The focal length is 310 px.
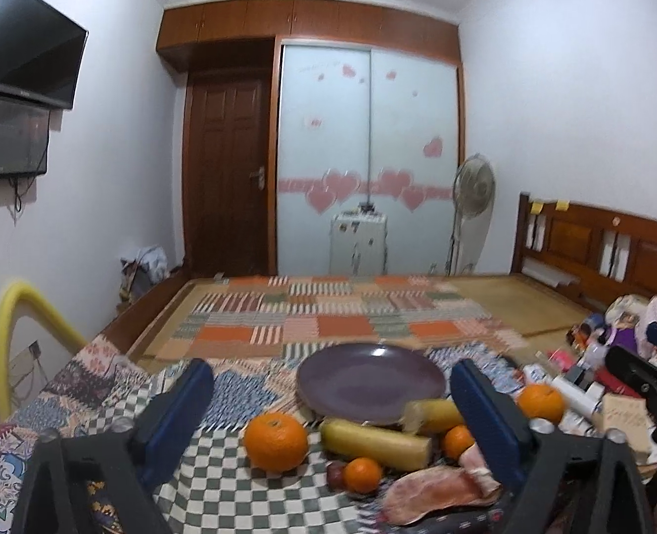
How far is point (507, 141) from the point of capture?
1.667 m

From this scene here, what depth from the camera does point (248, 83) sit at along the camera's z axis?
2441 mm

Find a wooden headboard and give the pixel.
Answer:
(629, 255)

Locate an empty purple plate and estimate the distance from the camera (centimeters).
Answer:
(372, 383), 37.9 centimeters

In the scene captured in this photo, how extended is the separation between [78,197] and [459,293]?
1.978m

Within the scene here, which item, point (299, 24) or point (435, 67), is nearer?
point (299, 24)

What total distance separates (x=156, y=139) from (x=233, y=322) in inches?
79.64

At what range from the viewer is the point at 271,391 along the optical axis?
37.4 centimetres

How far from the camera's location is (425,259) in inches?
94.80

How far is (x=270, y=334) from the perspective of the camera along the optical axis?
0.919 metres

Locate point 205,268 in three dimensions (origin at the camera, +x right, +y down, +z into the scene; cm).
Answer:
(-121.0, 0.8, 282.7)

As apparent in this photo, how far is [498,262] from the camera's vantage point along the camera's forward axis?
1872 mm

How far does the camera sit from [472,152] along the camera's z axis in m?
2.116

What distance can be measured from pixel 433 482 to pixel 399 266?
226.4cm

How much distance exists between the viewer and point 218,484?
215mm

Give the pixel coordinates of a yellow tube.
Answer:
[6, 319]

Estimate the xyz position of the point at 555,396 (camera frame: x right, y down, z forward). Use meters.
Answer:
(0.254, 0.143, 0.247)

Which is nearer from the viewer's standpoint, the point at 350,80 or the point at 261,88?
the point at 350,80

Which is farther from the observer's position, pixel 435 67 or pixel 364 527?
pixel 435 67

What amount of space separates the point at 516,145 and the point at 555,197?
0.499 m
